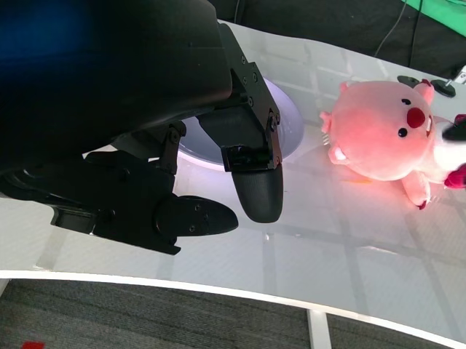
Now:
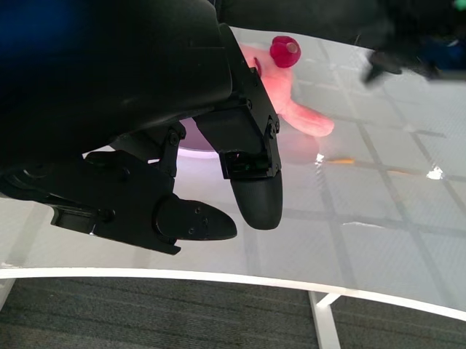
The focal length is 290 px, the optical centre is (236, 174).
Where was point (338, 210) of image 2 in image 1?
[354, 233]
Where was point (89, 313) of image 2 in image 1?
[90, 297]
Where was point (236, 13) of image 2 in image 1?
[258, 11]
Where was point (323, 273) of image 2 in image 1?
[337, 296]
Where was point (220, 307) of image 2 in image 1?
[217, 303]
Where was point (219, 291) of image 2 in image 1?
hidden
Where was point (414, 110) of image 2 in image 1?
hidden
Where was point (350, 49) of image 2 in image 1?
[373, 62]
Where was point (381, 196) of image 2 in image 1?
[396, 221]
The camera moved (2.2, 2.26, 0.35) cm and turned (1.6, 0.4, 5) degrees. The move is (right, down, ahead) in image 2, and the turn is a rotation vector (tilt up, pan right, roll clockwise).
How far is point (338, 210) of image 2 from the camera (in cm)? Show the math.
Same point in image 1: (354, 233)
Lens distortion: small
Corrected for the turn = (354, 233) rotated by (-1.6, -0.4, -5) degrees = (357, 231)
Shift in y = 231 - 210 = 21 px
Pixels from centre = 231 - 174 = 57 px
Depth = (focal length * move down - pixels from centre * move ahead) / shift = (290 * 2.26 - 57 * 0.35) / 21 = (655.4 - 19.95) / 21 = 635.45 / 21 = 30.3 cm
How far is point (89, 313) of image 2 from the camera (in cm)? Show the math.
Same point in image 1: (90, 297)
Lens distortion: small
Corrected for the turn = (90, 297) rotated by (-1.6, -0.4, -5) degrees = (97, 320)
Shift in x = 97 - 89 = 8 px, too small to triangulate
Depth by eye ~ 78.6 cm
